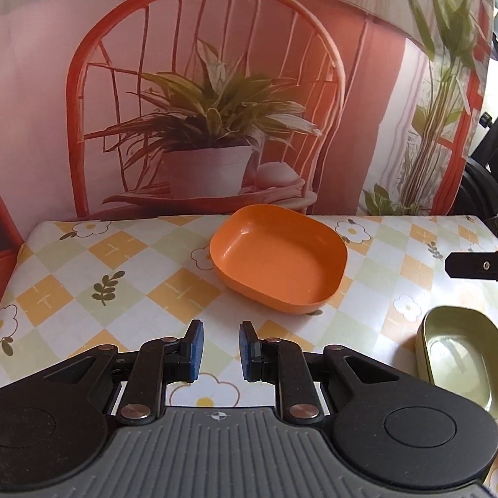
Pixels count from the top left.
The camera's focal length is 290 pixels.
Depth to the orange rounded-square bowl @ 274,254, please.

~344 millimeters.

Can you estimate how wide the orange rounded-square bowl @ 274,254 actually is?

~151 millimeters.

From the camera, how far is the green bowl @ 447,344?

~251 millimeters.

